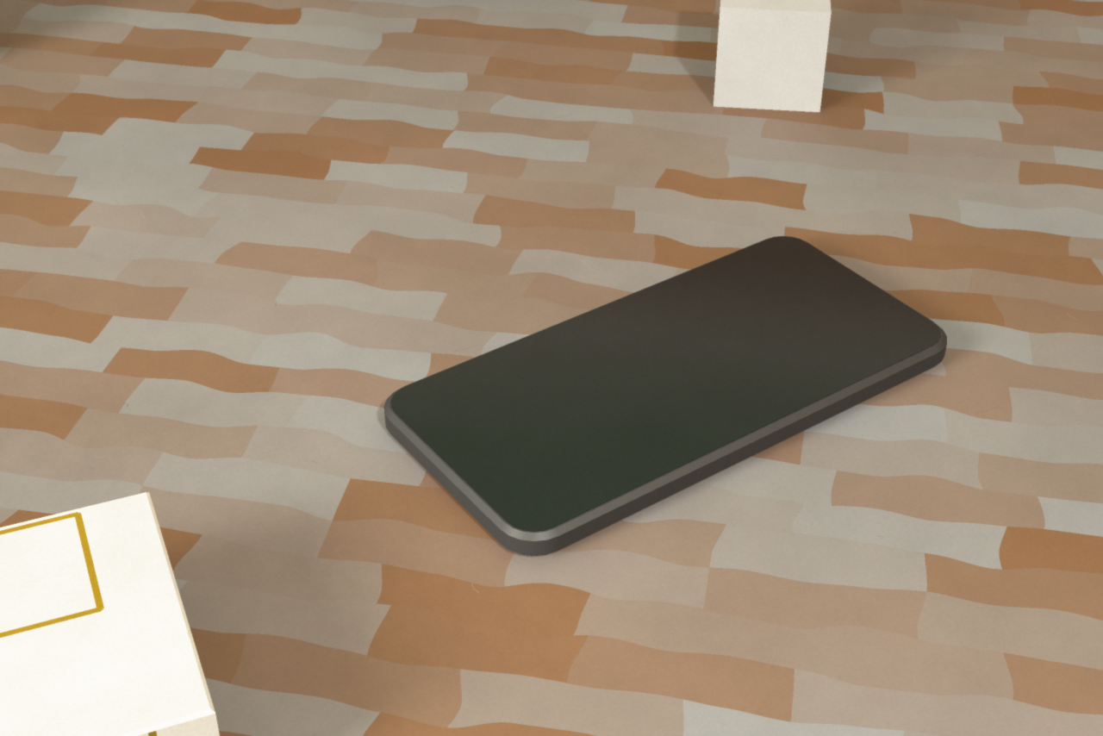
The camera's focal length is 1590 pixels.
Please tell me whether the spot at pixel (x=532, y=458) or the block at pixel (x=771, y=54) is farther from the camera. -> The block at pixel (x=771, y=54)
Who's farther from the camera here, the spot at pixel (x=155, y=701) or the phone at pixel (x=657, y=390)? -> The phone at pixel (x=657, y=390)
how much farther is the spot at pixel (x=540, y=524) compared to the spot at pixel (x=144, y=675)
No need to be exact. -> 3in
